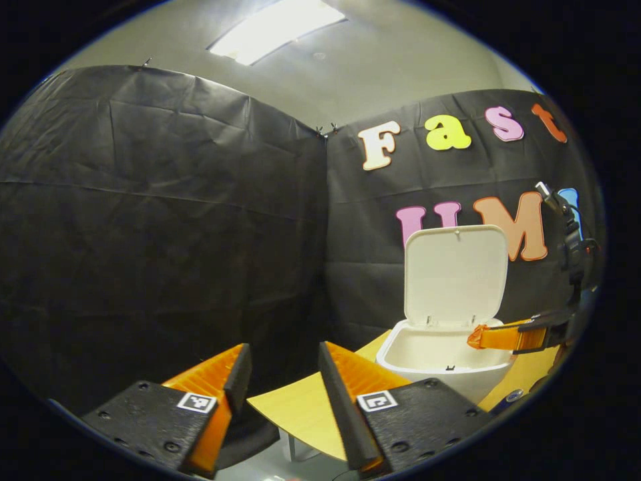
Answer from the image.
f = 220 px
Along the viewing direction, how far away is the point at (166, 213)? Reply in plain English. The camera sees the point at (166, 213) at a depth of 456 mm.
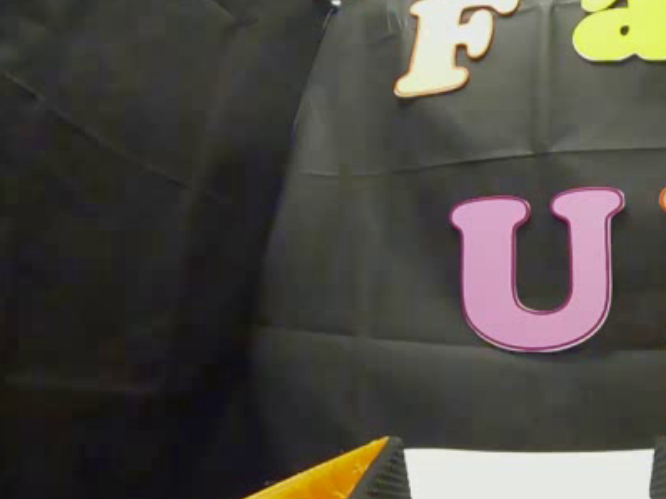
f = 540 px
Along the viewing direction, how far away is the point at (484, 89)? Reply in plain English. The camera sees the point at (484, 89) at a depth of 959 mm.
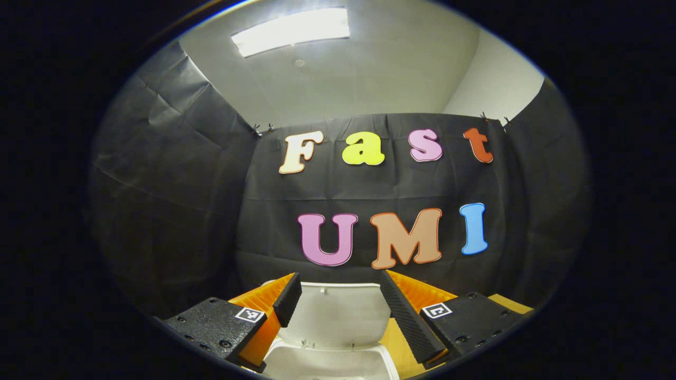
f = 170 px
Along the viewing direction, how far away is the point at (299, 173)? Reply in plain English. The camera sees the point at (299, 173) at a depth of 920 mm.
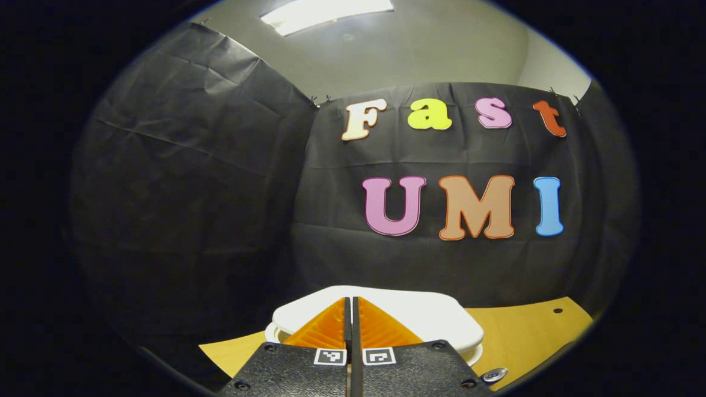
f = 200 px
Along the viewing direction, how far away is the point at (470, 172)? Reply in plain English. The camera sees the point at (470, 172) at a depth of 719 mm.
